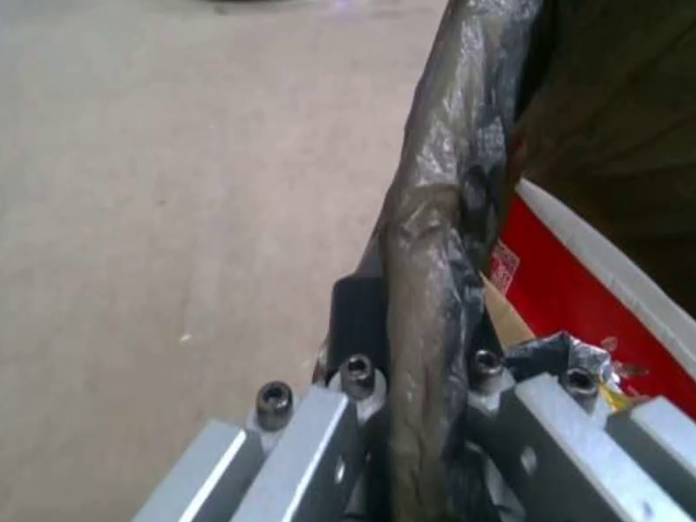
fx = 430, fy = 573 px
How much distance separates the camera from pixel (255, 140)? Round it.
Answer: ~0.94 m
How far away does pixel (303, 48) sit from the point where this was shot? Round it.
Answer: ~1.17 m
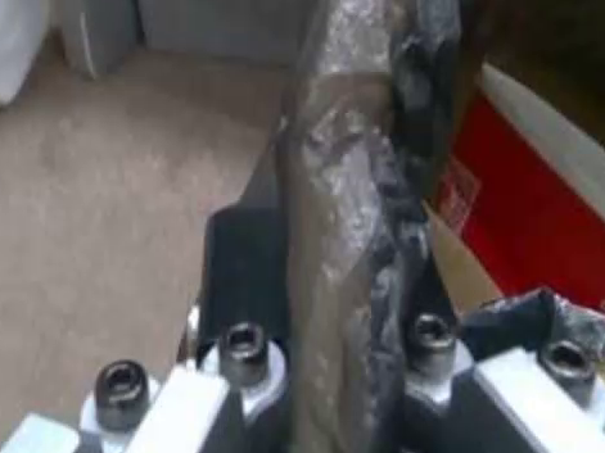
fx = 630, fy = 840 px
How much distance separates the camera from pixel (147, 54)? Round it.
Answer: ~0.87 m
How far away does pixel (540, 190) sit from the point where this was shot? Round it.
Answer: ~0.25 m
